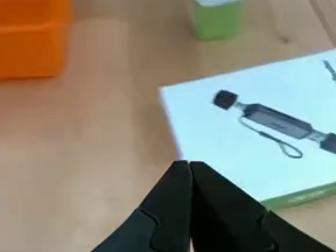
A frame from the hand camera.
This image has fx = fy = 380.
the point at (288, 160) distance from viewpoint - 21 cm.
the point at (159, 70) z distance from camera - 26 cm.
measured distance the point at (288, 160) to the point at (210, 203) - 14 cm.
